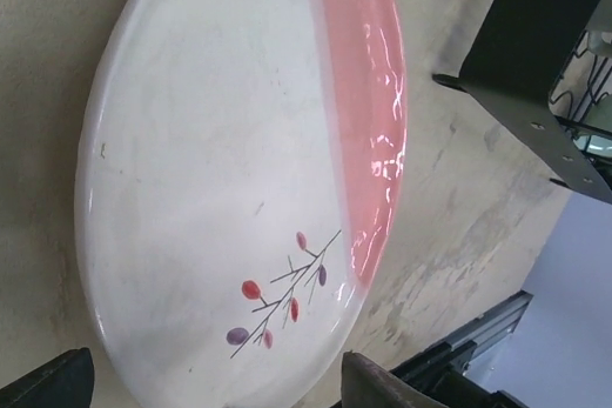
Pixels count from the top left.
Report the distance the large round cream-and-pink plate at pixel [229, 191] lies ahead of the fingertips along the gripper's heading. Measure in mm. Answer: 76
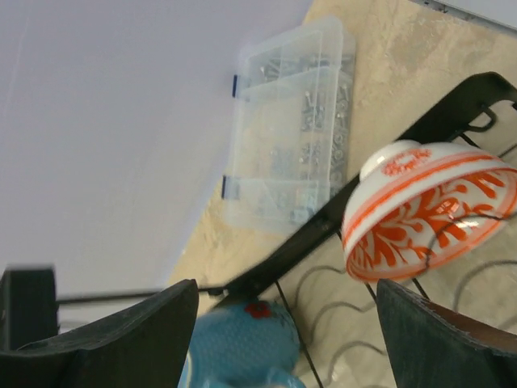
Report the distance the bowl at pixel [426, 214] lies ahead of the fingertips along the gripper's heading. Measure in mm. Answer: 94
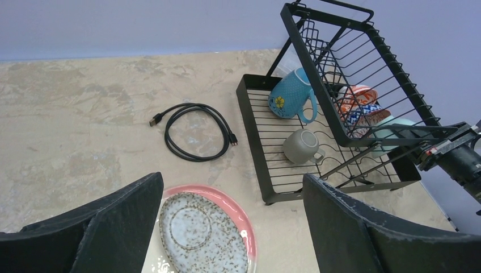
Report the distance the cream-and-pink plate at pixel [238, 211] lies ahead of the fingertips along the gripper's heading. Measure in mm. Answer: 115
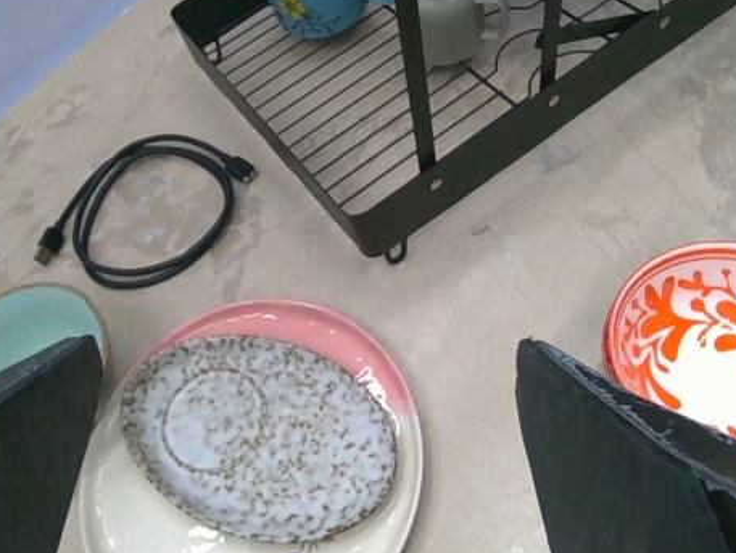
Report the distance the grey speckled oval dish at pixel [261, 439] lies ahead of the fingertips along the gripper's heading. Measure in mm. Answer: 106
